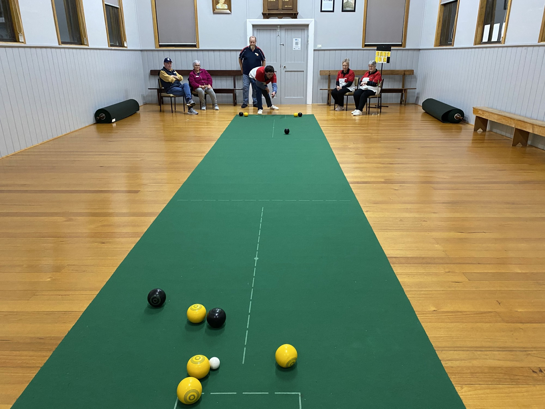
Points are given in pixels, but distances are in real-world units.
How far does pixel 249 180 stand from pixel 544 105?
4377mm

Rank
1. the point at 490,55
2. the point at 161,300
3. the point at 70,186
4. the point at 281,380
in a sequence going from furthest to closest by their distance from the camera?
the point at 490,55, the point at 70,186, the point at 161,300, the point at 281,380

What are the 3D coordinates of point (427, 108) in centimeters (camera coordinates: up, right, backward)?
(213, 344, -923)

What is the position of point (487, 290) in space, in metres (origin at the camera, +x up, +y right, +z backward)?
(-0.50, 1.25, -2.41)

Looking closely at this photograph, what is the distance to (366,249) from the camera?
2.89 m

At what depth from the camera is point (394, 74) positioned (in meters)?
11.0

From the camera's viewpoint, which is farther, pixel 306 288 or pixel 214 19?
pixel 214 19

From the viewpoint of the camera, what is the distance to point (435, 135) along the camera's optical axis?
6.98 m

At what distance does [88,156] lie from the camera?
562cm

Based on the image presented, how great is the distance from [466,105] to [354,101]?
12.0ft

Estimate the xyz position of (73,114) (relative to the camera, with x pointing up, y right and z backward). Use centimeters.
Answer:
(161, -356, -742)

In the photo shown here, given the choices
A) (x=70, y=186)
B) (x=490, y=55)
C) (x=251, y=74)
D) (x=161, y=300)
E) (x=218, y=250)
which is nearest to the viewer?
(x=161, y=300)

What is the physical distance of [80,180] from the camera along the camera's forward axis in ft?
14.9

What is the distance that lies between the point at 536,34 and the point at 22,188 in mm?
6979

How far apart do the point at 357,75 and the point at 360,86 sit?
167cm

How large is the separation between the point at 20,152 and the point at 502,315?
6.15m

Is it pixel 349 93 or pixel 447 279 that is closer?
pixel 447 279

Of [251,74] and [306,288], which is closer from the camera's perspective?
[306,288]

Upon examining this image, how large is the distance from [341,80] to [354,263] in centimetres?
797

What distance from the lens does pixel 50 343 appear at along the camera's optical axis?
1.99 meters

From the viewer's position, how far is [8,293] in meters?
2.42

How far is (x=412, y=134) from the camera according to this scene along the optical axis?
23.3 ft

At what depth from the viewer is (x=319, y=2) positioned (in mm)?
10500
